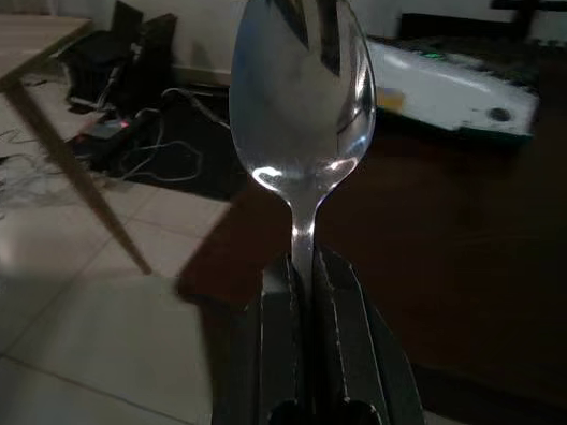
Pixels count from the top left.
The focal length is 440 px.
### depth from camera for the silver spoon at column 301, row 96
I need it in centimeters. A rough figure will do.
Approx. 12 cm.

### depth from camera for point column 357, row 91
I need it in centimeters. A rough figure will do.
Approx. 12 cm.

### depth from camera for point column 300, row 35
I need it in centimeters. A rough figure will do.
Approx. 12 cm.

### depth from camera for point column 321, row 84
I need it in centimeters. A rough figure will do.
Approx. 12 cm.

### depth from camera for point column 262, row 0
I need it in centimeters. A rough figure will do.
Approx. 12 cm.

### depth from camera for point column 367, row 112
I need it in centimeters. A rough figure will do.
Approx. 12 cm.

